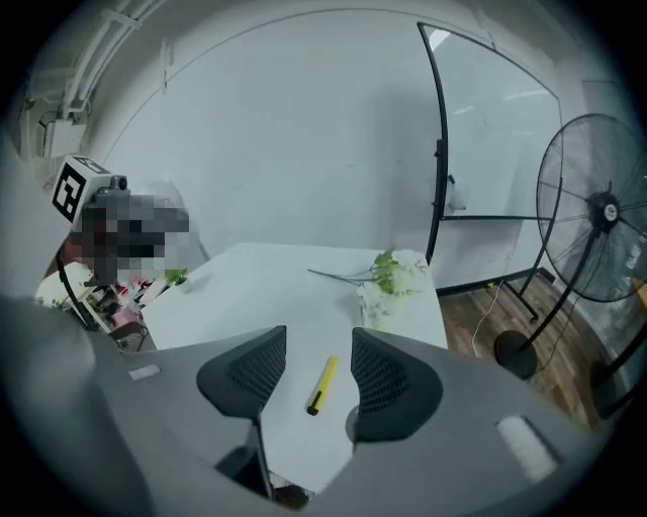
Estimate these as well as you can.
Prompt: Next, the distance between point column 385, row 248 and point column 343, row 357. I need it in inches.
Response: About 33.4 inches, straight-line.

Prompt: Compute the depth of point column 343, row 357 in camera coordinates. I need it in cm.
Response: Approximately 23.2 centimeters.

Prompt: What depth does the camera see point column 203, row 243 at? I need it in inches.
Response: Somewhere near 43.1 inches.

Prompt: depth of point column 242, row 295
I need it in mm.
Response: Looks like 413 millimeters.

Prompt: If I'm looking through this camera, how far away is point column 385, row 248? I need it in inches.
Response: Somewhere near 37.8 inches.

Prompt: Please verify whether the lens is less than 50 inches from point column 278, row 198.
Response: Yes

